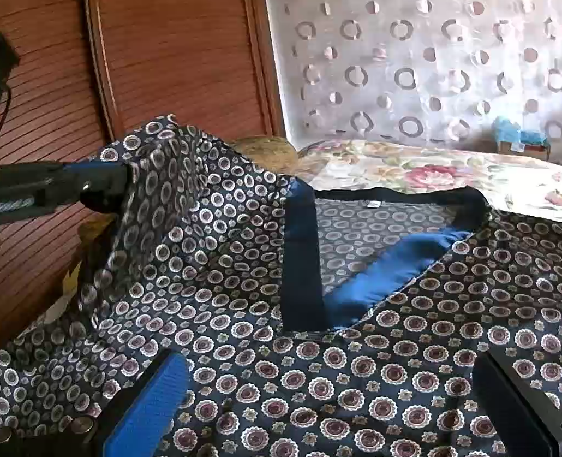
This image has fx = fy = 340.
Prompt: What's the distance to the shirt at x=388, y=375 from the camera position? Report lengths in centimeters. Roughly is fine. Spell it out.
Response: seventeen centimetres

